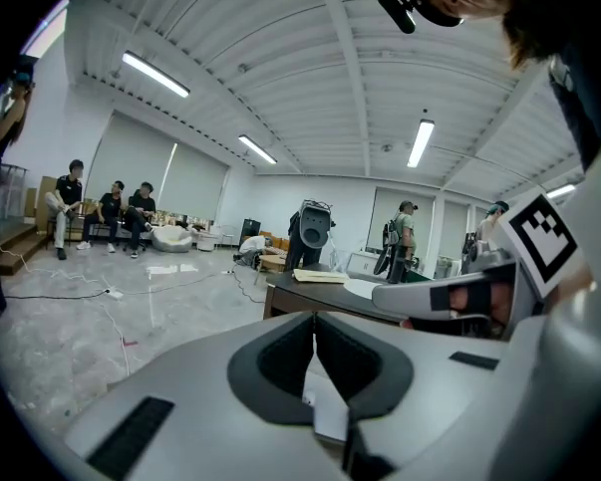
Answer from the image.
What is the distance between the point at (268, 182) and the point at (325, 185), measured point to point?
A) 1.9 metres
B) 6.8 metres
C) 3.6 metres
D) 1.0 metres
Answer:
A)
Between the point at (438, 257) and the point at (276, 113), which is nearer the lens?
A) the point at (276, 113)
B) the point at (438, 257)
Answer:
A)
does the point at (325, 185) sit further than 2 metres away from the lens
A) Yes
B) No
Answer:
A)
